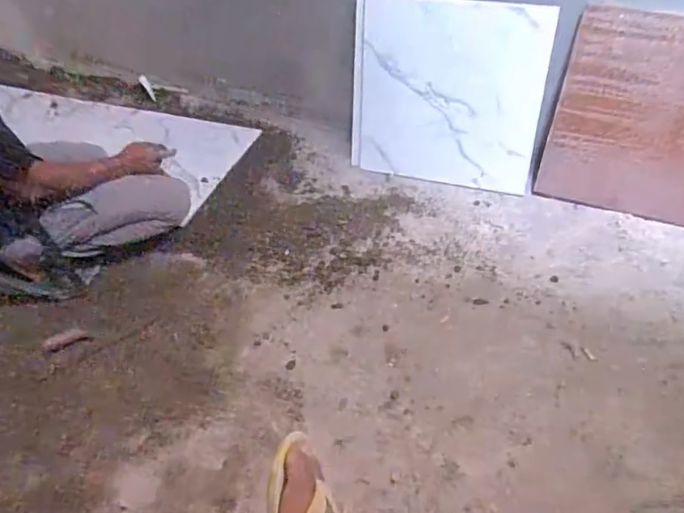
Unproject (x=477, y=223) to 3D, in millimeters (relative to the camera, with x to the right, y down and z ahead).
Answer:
(341, -83, 1402)

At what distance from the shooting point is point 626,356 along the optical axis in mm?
1095

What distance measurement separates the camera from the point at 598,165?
132.4 centimetres

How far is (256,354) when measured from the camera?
1.222 metres

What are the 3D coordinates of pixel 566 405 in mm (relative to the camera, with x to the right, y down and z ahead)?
(425, 283, 1057)

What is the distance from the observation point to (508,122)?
137.1 cm

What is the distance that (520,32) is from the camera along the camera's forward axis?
1.285m

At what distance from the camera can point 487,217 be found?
141.2cm

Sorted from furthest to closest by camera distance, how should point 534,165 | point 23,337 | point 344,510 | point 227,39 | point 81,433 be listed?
point 227,39 → point 534,165 → point 23,337 → point 81,433 → point 344,510

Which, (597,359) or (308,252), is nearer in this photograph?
(597,359)

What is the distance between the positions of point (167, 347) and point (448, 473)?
646 mm

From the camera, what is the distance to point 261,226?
1.464m

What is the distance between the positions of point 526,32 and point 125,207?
100.9 centimetres

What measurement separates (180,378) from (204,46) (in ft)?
3.820

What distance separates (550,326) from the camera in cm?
119.6

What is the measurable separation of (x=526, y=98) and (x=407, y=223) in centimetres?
41.6

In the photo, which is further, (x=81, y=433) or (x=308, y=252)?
(x=308, y=252)

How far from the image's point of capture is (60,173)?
1173mm

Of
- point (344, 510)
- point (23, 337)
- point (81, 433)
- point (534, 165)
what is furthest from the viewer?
point (534, 165)

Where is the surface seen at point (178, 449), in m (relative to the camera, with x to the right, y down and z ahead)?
(-0.313, 0.370, 1.077)

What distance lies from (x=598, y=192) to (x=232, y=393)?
0.978m

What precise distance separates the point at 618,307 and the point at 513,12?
0.703 meters

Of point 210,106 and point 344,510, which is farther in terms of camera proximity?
point 210,106
